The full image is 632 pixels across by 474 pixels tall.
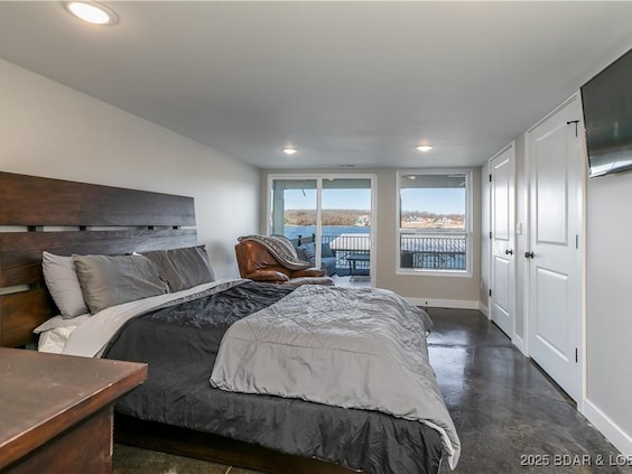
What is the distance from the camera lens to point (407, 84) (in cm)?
230

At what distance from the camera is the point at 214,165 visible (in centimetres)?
434

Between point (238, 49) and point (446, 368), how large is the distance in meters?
2.90

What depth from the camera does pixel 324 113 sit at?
2.93 m

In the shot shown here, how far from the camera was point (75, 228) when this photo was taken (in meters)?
2.47

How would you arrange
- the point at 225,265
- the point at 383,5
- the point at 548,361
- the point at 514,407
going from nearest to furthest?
the point at 383,5, the point at 514,407, the point at 548,361, the point at 225,265

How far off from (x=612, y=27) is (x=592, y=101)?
0.49m

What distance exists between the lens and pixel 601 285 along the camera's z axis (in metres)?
2.15

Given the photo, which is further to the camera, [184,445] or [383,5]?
[184,445]

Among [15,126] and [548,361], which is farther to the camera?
[548,361]

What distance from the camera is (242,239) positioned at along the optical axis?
14.4 ft

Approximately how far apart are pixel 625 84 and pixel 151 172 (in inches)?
134

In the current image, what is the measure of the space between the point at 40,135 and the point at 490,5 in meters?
2.62

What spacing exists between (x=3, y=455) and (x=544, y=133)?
3.62m

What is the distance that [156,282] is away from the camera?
2609mm

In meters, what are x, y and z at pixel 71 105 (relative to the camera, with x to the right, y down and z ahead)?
(-1.69, -0.91, 2.47)

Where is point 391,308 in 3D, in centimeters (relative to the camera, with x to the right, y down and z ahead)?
(50, 48, 233)

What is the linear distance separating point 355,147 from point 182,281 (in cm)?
244

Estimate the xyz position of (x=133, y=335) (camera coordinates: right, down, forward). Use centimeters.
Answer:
(-102, 55, 199)

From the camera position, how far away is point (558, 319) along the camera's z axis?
8.97 feet

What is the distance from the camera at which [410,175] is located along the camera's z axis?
5.61 meters

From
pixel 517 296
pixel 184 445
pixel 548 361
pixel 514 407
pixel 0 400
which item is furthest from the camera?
pixel 517 296
